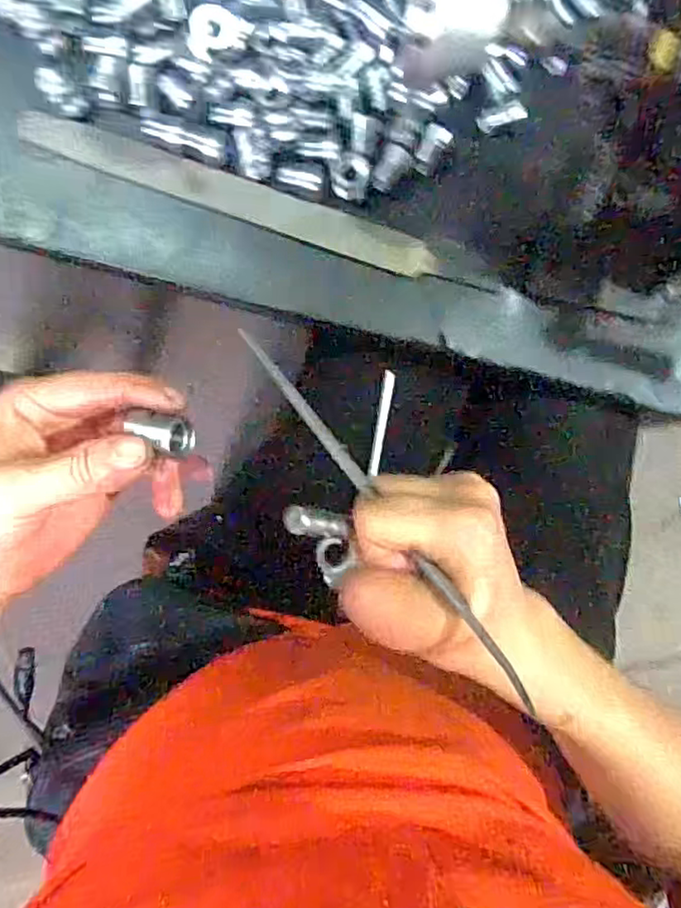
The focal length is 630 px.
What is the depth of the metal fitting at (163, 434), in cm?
25.7
